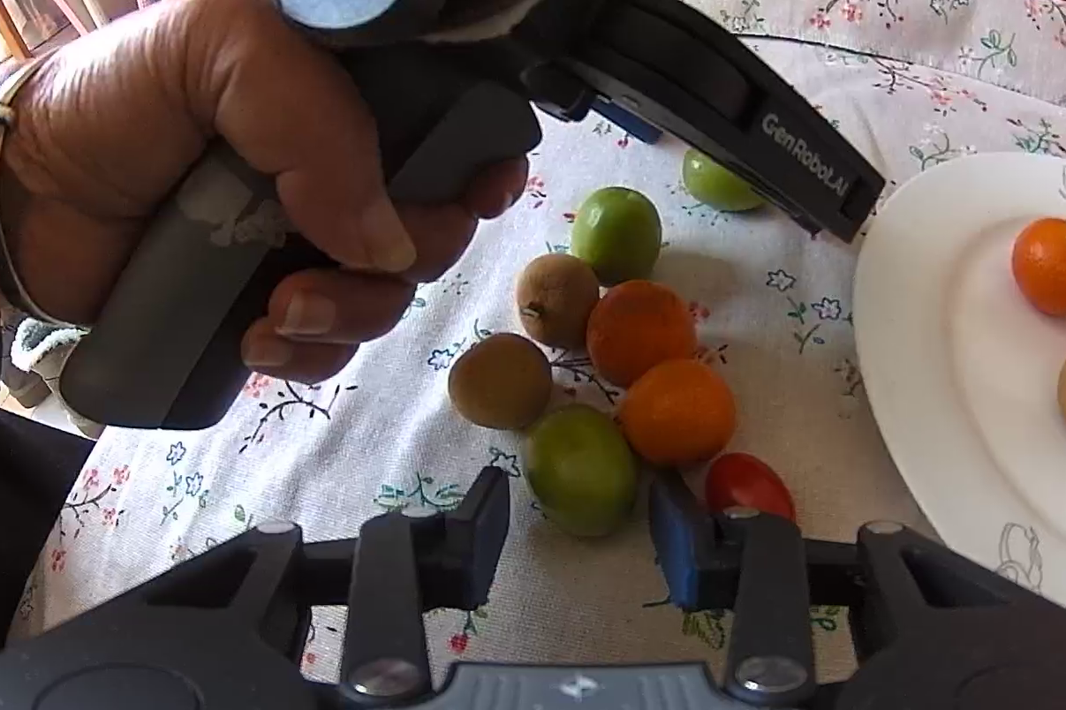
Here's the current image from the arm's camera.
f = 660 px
Question: Given that the green fruit at pixel (578, 454) won't move, must the red cherry tomato at pixel (740, 482) go left or right to reach it?
Answer: Left.

Question: Is the green fruit at pixel (578, 454) less than 4.9 centimetres wide from edge to edge? Answer yes or no.
Answer: Yes.

